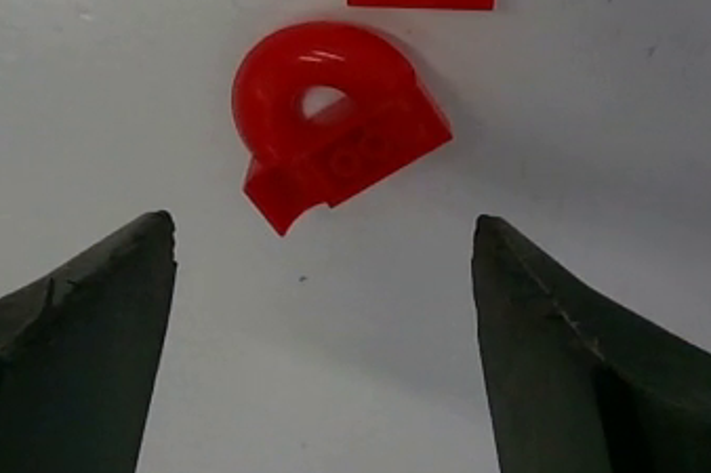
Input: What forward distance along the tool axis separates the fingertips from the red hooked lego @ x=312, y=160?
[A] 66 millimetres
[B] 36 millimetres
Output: [B]
